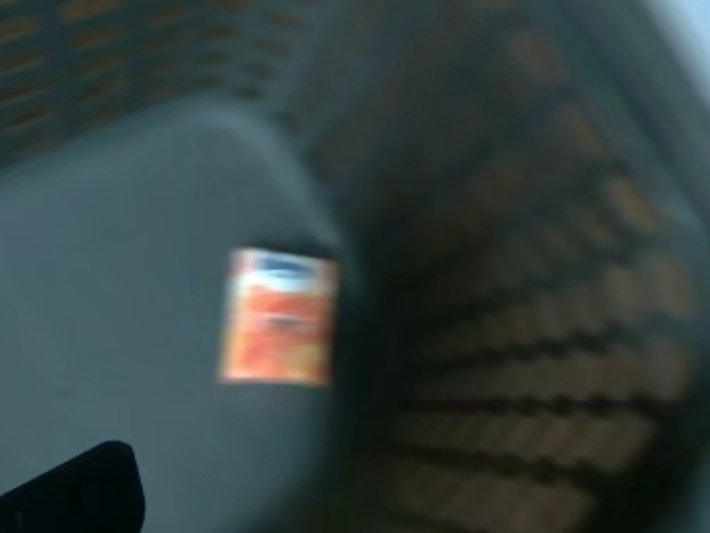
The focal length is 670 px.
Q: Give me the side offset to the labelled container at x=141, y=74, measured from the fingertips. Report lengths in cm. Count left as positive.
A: +16.5
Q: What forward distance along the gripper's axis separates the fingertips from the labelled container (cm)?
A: 28.4
